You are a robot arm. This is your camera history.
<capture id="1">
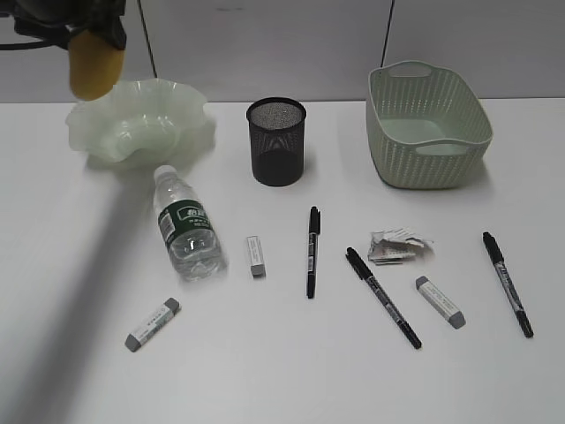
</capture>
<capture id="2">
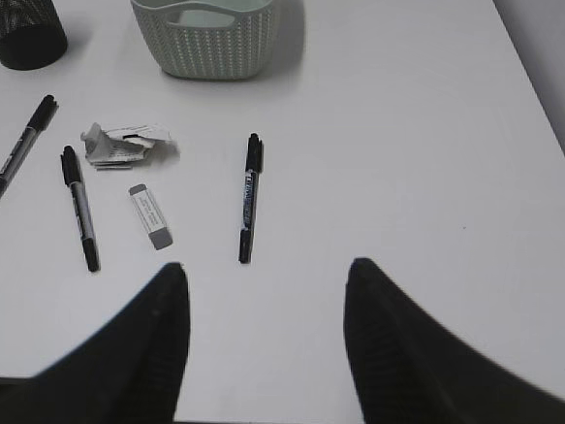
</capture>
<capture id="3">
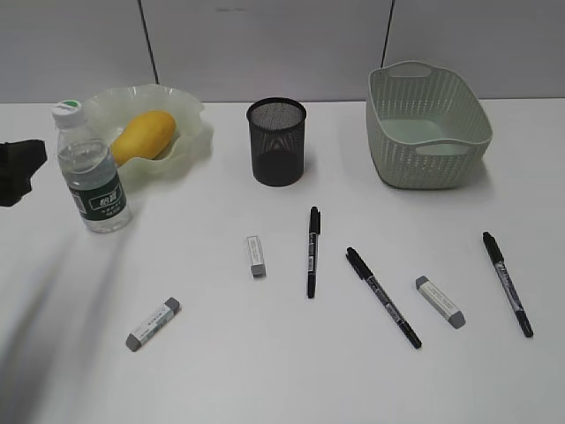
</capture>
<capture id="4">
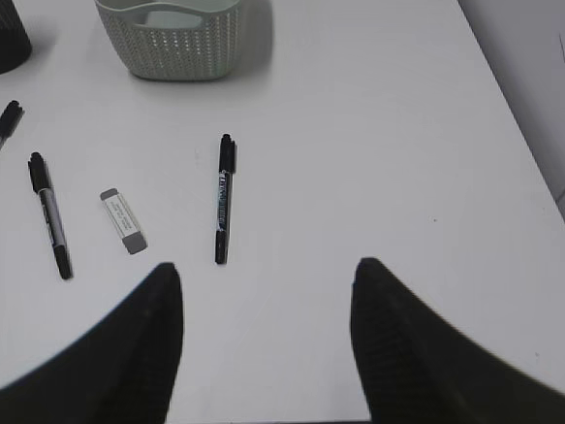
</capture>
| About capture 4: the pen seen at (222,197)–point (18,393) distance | 34.1 cm |
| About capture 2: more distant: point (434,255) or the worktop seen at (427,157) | the worktop seen at (427,157) |
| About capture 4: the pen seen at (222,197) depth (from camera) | 40.7 cm |
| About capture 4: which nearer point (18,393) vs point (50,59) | point (18,393) |
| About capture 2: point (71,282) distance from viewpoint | 36.8 cm |
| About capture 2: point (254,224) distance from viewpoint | 40.1 cm |
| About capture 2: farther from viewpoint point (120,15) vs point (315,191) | point (120,15) |
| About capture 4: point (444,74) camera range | 52.7 cm |
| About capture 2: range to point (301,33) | 56.5 cm |
